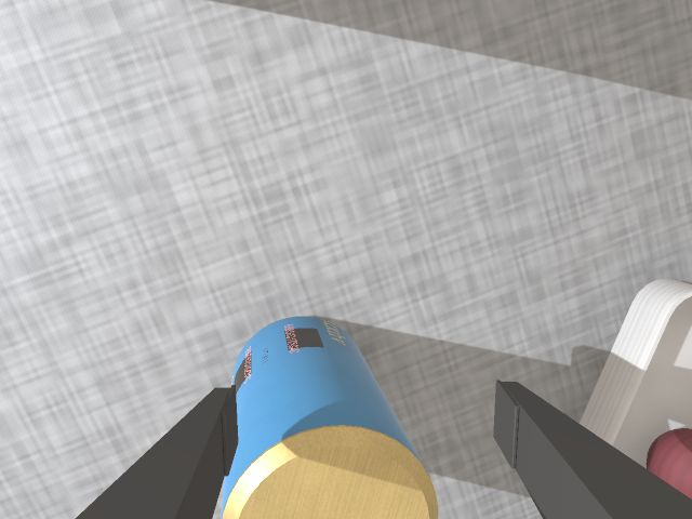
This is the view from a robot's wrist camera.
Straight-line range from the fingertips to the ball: 9 inches.
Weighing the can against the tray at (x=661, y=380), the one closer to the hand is the can.
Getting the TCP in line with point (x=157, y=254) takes 4 inches left and 1 inch up.
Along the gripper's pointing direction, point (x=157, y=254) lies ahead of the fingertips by 5 inches.
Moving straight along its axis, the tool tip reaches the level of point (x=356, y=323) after 5 inches.
